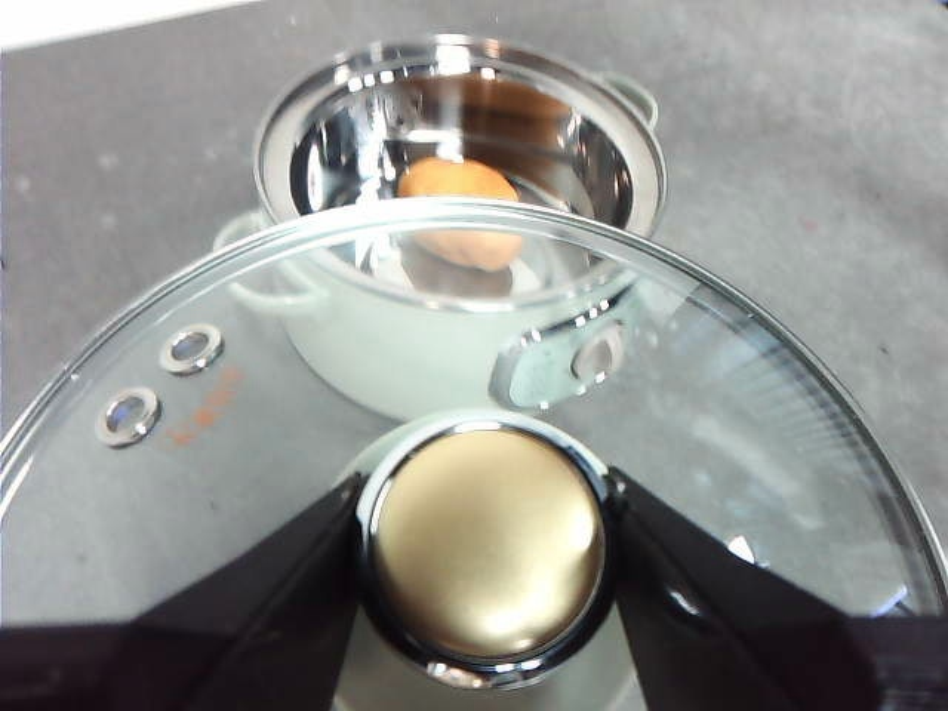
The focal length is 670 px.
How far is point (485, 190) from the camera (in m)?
0.459
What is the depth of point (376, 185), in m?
0.485
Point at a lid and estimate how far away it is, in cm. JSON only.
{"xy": [209, 415], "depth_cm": 43.0}
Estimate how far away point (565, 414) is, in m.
0.419
